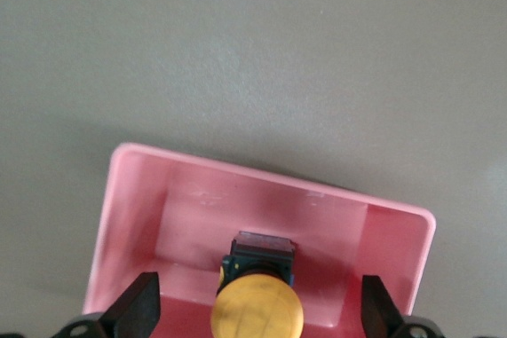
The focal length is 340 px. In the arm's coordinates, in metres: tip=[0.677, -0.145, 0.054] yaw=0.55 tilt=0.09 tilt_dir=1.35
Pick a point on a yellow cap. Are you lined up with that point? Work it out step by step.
Yellow cap: pixel (257, 316)
Spot straight below the gripper: (263, 283)
Offset right in the picture ≈ -0.003 m
Offset up in the picture ≈ -0.004 m
Picture right, in the arm's axes = (cos(yaw), sin(yaw)) = (cos(0.55), sin(0.55)) = (0.853, 0.523)
Picture up, in the arm's axes = (-sin(yaw), cos(yaw)) = (-0.523, 0.853)
Move = offset right × picture right + offset up × picture up = -0.003 × (0.853, 0.523) + (-0.004) × (-0.523, 0.853) = (0.000, -0.005) m
Target = tip + move = (0.677, -0.145) + (0.000, -0.005) = (0.677, -0.150) m
Length of the move = √(0.000² + (-0.005)²) = 0.005 m
Lined up (within 0.02 m)? 0.005 < 0.02, so yes
